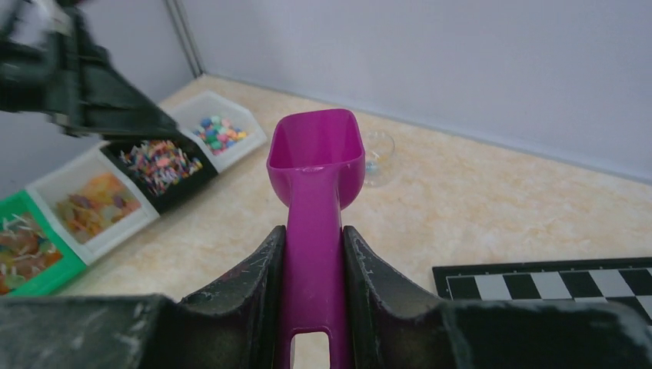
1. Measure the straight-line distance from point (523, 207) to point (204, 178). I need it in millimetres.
533 millimetres
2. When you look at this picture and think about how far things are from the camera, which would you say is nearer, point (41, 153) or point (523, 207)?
point (523, 207)
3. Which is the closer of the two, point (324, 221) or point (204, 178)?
point (324, 221)
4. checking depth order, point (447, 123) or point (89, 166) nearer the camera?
point (89, 166)
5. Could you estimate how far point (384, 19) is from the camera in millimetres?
611 millimetres
